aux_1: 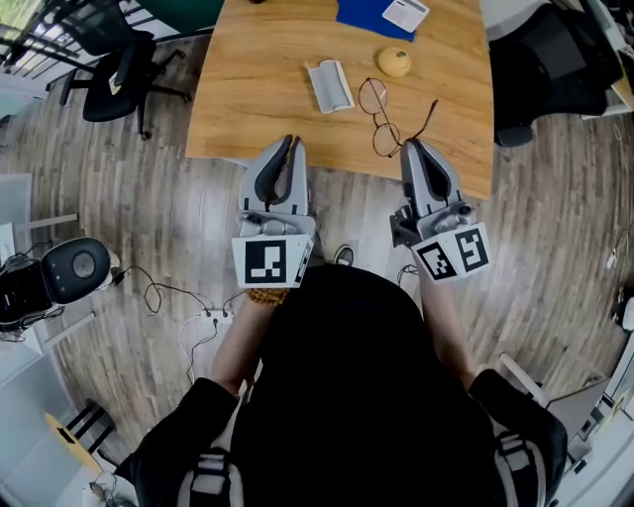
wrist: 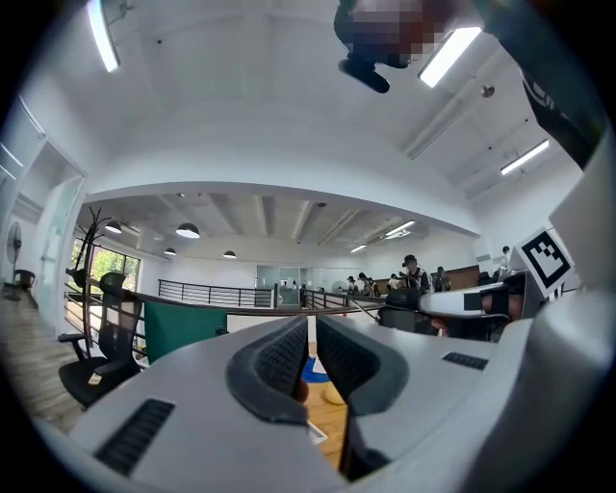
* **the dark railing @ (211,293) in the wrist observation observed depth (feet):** 16
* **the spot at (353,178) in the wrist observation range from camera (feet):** 5
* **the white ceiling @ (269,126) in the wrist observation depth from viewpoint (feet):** 5
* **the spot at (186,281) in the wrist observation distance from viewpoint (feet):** 15
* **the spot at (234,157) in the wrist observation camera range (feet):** 4
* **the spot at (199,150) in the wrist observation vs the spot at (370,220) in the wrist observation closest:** spot at (199,150) in the wrist observation
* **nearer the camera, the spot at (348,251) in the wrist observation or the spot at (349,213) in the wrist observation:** spot at (349,213) in the wrist observation
